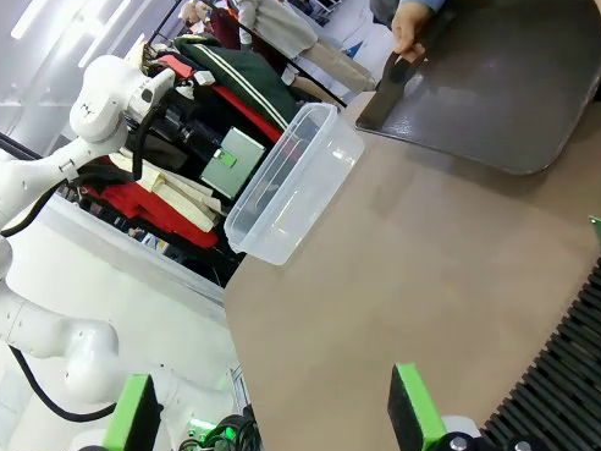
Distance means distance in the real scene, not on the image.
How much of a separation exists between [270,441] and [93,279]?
5.106ft

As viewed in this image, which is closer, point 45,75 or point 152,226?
point 152,226

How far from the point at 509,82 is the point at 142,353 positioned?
1.941 metres

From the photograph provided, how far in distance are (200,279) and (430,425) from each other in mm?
2316

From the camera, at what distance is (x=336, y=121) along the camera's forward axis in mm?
771

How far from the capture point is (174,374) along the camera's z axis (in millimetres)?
928

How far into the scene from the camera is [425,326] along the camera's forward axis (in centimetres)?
45.6

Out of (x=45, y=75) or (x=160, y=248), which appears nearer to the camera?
(x=160, y=248)

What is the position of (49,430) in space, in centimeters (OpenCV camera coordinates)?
(-132.3, 108.2, 189.7)

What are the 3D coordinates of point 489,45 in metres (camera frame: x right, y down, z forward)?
(0.266, -0.252, 0.547)

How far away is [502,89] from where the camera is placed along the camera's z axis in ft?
1.567

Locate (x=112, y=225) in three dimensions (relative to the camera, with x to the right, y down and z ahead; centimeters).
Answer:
(-101.7, -0.9, 225.8)

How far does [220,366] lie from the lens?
2083mm

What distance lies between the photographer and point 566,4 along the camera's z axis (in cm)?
43.3

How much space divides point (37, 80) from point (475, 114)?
437.1 centimetres

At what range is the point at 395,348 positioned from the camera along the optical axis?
0.475 metres

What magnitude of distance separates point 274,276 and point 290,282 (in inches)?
2.91

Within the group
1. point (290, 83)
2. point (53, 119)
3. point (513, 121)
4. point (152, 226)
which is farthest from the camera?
point (53, 119)

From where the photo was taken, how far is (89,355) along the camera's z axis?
0.830 meters

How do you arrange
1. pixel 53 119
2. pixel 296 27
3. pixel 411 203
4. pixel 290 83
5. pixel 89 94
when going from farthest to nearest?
pixel 53 119 → pixel 290 83 → pixel 296 27 → pixel 89 94 → pixel 411 203

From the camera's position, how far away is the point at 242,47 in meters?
3.071

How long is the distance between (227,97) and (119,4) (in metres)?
3.863

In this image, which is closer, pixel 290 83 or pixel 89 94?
pixel 89 94
